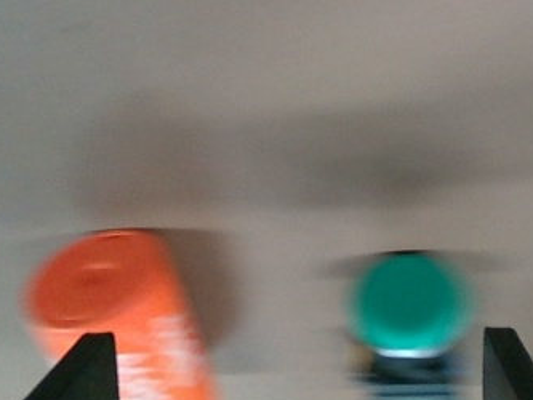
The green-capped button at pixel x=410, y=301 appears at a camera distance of 21.1 centimeters.
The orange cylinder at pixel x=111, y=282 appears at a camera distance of 20.9 centimeters.
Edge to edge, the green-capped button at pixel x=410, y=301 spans 4.1 centimeters.
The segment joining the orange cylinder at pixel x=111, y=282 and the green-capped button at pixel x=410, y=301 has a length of 10.2 centimeters.
